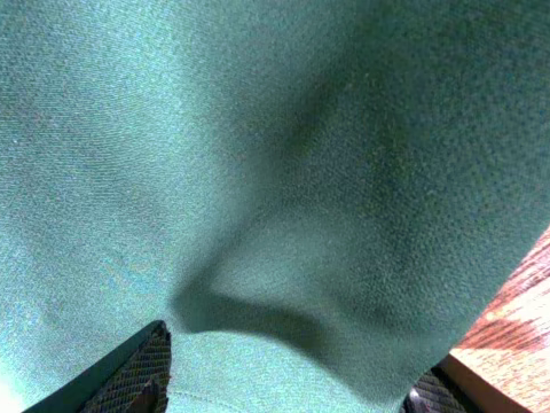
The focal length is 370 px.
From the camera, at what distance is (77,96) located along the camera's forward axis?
2.71 inches

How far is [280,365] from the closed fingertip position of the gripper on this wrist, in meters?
0.011

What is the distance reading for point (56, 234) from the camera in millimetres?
92

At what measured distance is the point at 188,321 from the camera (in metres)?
0.100

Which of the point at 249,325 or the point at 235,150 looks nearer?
the point at 235,150

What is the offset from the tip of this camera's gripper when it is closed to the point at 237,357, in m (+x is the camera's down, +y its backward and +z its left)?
(0.008, -0.008, 0.012)

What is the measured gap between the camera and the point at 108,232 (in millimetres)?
90

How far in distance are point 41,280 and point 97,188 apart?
3.8 cm

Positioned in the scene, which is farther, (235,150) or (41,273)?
(41,273)

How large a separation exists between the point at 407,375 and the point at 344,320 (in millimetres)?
17

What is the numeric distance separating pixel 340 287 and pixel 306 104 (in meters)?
0.040

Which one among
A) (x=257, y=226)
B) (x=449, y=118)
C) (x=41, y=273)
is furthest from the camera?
(x=41, y=273)

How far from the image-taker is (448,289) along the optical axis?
0.224 feet

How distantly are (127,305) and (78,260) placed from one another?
18 mm

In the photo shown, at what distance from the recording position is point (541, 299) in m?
0.077

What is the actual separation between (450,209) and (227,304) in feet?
0.188

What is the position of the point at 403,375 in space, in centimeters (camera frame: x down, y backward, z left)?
(3.8, -8.3, -2.9)

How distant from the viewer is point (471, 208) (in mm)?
61

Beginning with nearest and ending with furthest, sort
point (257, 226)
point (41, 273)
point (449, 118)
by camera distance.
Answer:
point (449, 118) → point (257, 226) → point (41, 273)

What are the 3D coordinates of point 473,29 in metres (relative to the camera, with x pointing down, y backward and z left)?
(-0.024, -0.049, -0.027)

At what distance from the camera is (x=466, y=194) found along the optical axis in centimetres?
6.1

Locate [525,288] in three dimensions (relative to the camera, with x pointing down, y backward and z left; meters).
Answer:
(0.017, -0.077, -0.053)

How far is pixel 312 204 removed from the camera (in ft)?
0.237

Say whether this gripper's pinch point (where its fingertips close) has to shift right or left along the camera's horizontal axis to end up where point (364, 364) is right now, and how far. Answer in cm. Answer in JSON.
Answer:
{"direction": "right", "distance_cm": 2.0}

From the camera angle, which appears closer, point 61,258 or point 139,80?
point 139,80
